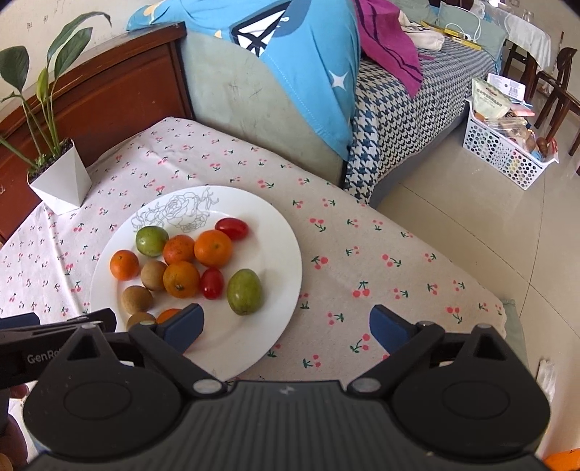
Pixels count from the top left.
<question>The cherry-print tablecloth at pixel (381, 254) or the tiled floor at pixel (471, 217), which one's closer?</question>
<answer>cherry-print tablecloth</answer>
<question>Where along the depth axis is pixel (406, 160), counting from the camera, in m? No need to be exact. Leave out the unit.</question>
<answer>0.62</answer>
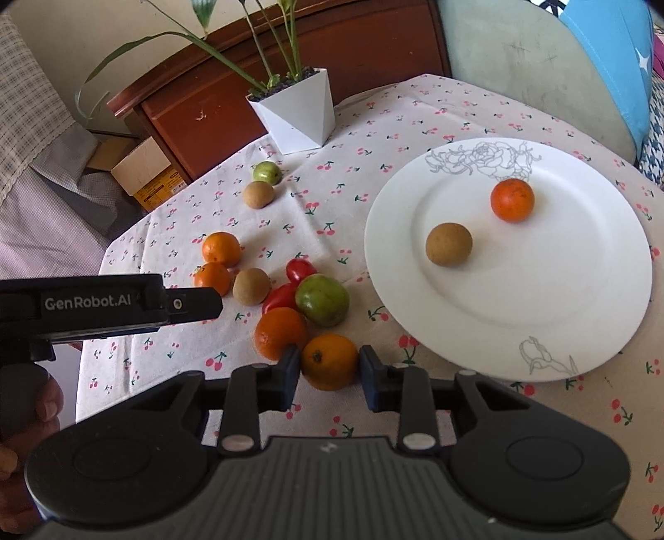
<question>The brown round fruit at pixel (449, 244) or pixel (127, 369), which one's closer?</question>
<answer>brown round fruit at pixel (449, 244)</answer>
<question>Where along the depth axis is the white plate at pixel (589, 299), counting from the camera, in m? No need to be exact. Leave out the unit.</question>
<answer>0.13</answer>
